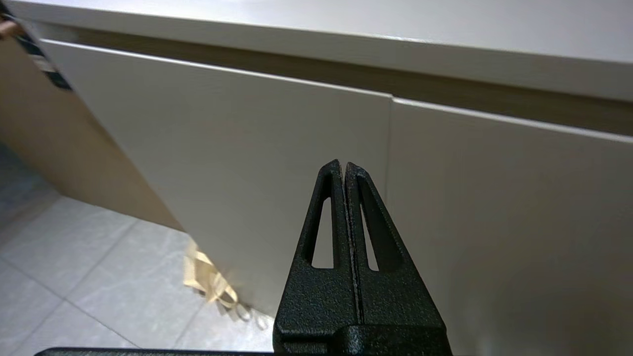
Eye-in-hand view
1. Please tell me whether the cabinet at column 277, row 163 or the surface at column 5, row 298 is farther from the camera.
the surface at column 5, row 298
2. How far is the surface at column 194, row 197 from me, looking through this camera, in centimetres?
63.3 centimetres
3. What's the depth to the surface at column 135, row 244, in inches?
53.4 inches
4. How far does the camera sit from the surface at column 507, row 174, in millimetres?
274 millimetres
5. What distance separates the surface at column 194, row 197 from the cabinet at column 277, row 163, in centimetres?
29.4 centimetres
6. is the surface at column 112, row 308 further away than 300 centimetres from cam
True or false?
false
